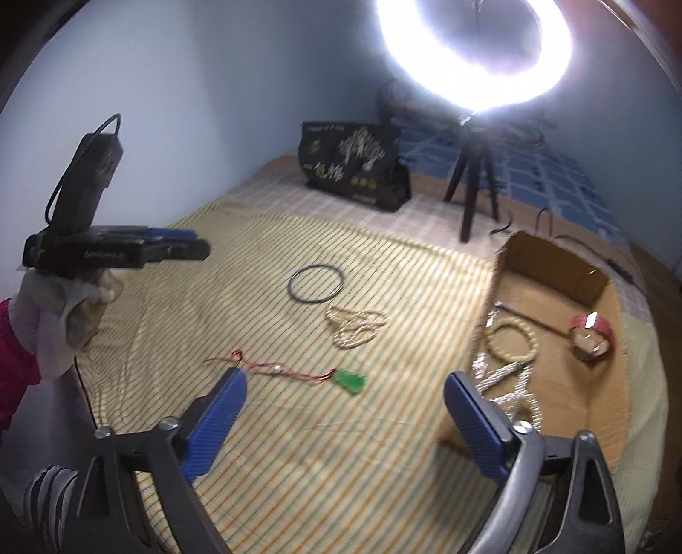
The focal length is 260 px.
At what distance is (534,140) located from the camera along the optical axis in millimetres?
706

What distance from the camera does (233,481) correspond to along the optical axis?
17.5cm

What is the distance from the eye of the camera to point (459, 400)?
88mm

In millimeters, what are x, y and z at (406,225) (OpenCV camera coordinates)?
(100, -115, 402)

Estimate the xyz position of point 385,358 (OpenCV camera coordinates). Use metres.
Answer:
(0.041, 0.060, 0.248)

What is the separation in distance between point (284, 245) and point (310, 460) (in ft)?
0.985

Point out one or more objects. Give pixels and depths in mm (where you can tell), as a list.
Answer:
- red watch (593, 336)
- green pendant (349, 380): 234 mm
- beaded bracelet (512, 341)
- silvery chain (508, 378)
- thin red cord (272, 366)

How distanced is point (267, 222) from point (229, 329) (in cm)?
22.7

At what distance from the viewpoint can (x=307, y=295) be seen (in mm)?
316

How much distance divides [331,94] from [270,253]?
0.727 m

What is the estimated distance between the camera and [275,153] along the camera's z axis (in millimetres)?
659

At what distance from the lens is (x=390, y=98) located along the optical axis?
0.890 metres

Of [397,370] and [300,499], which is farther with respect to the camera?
[397,370]

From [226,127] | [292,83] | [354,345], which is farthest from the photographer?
[292,83]

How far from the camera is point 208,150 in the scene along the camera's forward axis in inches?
19.05

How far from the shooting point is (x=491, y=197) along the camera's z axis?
1.248 ft

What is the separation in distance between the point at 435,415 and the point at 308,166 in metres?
0.497

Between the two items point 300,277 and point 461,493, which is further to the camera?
point 300,277
